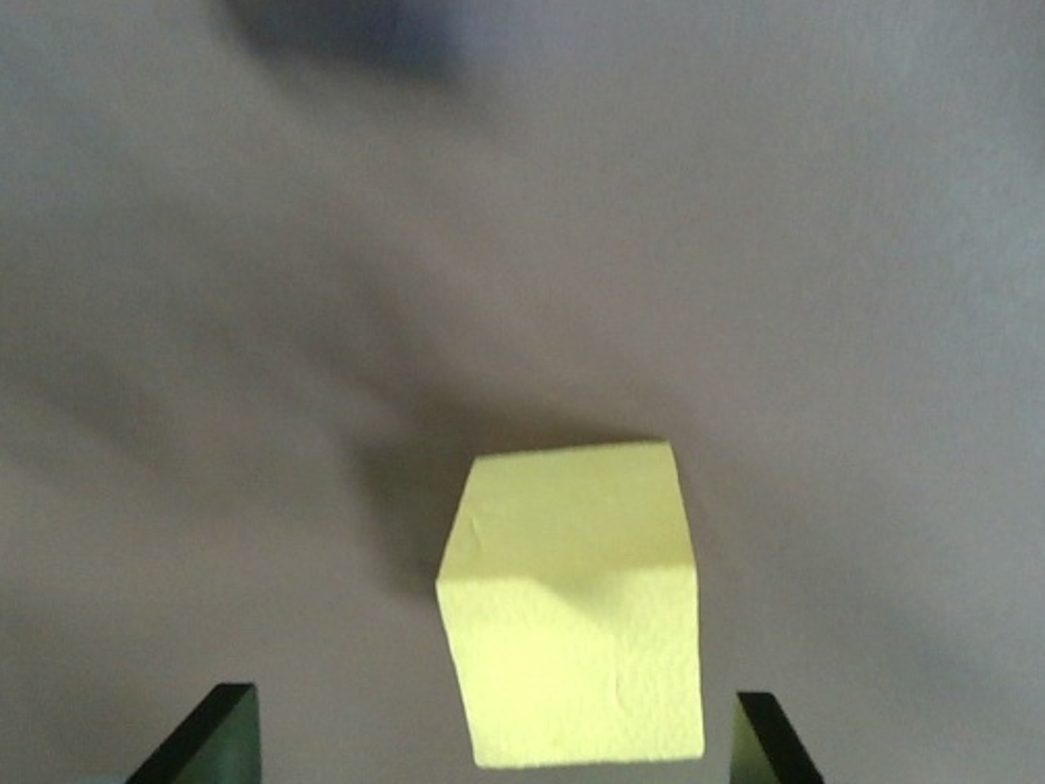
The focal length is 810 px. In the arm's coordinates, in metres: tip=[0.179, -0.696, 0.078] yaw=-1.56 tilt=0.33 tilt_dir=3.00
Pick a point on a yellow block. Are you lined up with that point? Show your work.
Yellow block: pixel (567, 585)
Going straight down, the gripper lands at: (505, 672)
Gap right in the image ≈ 0.014 m
Gap up in the image ≈ 0.023 m
Image right, in the arm's axes = (cos(yaw), sin(yaw)) = (cos(-1.56), sin(-1.56)) = (0.011, -1.000)
Image up, in the arm's axes = (-sin(yaw), cos(yaw)) = (1.000, 0.011)
Move = gap right × image right + gap up × image up = 0.014 × (0.011, -1.000) + 0.023 × (1.000, 0.011) = (0.023, -0.014) m
New position = tip + move = (0.179, -0.696) + (0.023, -0.014) = (0.202, -0.710) m
Distance to move = √(0.023² + (-0.014)²) = 0.027 m
Lined up (within 0.02 m)? 0.027 ≥ 0.02, so no
